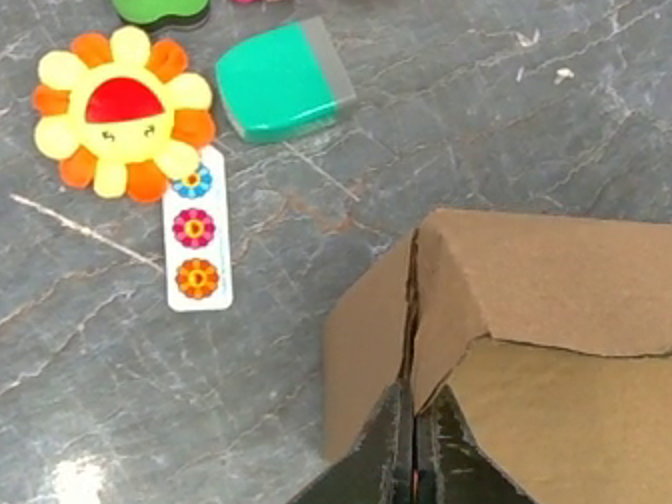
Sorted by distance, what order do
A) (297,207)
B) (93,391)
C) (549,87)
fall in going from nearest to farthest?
(93,391)
(297,207)
(549,87)

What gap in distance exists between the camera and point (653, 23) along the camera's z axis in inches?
15.36

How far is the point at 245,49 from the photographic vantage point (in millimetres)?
339

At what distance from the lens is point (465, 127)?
36.6 cm

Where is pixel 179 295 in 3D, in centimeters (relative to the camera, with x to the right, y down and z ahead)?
(-6.4, 1.8, 33.4)

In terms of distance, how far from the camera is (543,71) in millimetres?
377

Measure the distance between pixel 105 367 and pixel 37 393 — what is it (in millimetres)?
27

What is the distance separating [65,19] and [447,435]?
0.993ft

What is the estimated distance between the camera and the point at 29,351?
32.5 centimetres

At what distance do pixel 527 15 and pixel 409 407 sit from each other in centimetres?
30.1

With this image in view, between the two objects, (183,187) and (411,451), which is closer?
(411,451)

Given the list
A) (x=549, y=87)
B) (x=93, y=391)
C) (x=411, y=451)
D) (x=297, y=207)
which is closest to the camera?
(x=411, y=451)

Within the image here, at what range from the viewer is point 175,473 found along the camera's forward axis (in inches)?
12.62

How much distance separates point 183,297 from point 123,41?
10.6 cm

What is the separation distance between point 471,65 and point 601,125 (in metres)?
0.07

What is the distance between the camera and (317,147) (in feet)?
1.17

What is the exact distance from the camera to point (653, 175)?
1.223ft

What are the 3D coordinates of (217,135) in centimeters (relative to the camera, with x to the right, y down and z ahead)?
(-5.0, -5.0, 35.1)

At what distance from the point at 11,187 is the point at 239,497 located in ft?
0.52

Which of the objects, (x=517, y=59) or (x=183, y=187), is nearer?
(x=183, y=187)

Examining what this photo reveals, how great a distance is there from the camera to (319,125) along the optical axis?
0.35 m

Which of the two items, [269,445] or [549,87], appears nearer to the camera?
[269,445]

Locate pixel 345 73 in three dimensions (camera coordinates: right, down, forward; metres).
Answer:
(0.005, -0.076, 0.341)
